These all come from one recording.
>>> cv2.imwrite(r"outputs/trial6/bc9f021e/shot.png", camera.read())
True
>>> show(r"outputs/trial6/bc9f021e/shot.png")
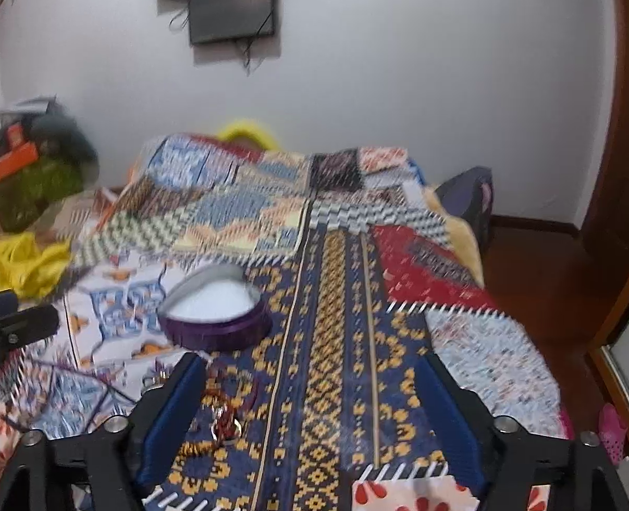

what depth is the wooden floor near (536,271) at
I'd say 138.1 cm.
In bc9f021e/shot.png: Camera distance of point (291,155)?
It's 89.4 cm away.
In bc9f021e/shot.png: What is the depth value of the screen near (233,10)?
The screen near (233,10) sits about 106.8 cm away.
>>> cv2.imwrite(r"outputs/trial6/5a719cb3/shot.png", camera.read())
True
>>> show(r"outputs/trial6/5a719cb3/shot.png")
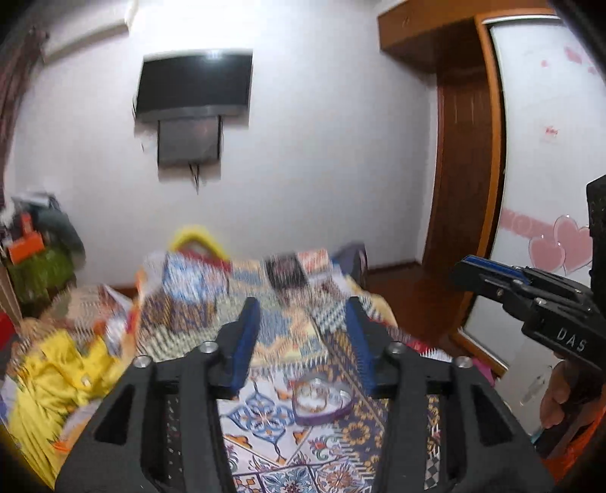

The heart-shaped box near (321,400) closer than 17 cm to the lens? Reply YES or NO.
NO
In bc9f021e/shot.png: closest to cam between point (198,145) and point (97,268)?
It's point (97,268).
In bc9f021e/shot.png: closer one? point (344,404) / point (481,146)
It looks like point (344,404) is nearer.
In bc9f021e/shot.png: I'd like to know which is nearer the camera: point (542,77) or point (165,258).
Point (165,258), by the look of it.
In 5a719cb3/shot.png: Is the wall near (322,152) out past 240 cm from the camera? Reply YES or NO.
NO
